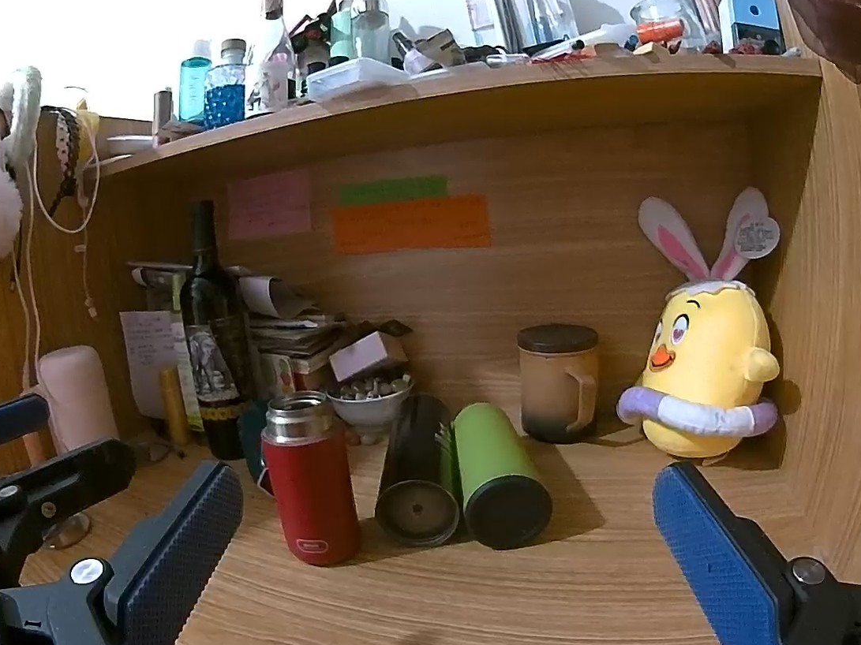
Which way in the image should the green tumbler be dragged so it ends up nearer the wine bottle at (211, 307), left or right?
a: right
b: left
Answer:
b
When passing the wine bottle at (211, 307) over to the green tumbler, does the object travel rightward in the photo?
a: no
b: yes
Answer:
b
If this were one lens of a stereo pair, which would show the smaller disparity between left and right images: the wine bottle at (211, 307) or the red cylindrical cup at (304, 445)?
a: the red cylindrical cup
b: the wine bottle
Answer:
b
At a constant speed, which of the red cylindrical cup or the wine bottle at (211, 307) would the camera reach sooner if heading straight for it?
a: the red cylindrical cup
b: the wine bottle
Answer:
a
